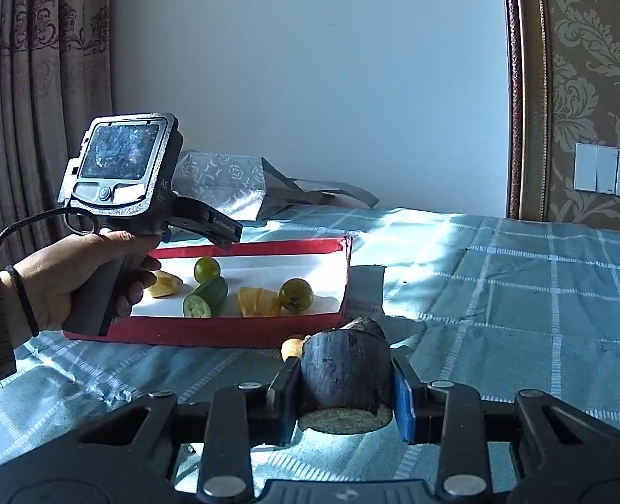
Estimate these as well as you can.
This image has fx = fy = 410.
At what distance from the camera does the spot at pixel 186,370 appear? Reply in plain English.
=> The distance from the camera to the spot at pixel 186,370 is 34.0 centimetres.
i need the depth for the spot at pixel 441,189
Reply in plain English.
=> The distance between the lens and the spot at pixel 441,189 is 85.9 centimetres.
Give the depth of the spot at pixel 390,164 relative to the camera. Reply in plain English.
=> The spot at pixel 390,164 sits 90.4 centimetres from the camera.
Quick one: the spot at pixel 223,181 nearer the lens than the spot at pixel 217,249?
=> no
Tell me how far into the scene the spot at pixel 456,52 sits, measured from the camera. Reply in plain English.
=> From the lens, the spot at pixel 456,52 is about 74.5 centimetres away.
